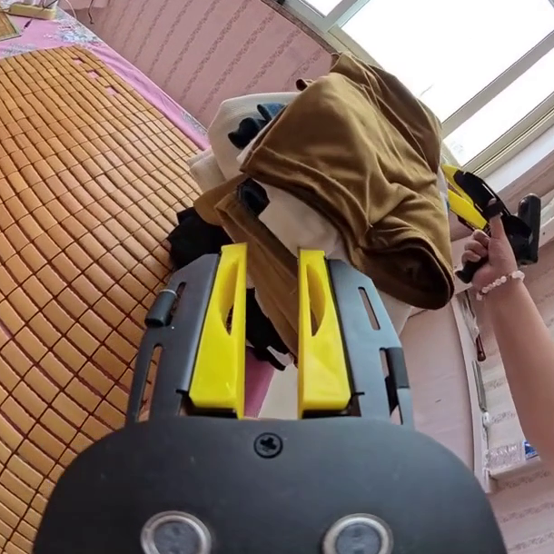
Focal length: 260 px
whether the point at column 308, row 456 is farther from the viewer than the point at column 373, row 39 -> No.
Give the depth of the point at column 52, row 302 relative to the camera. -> 0.232m or so.
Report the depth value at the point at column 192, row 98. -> The depth is 1.039m.
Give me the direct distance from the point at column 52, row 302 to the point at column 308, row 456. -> Estimated: 0.326m.
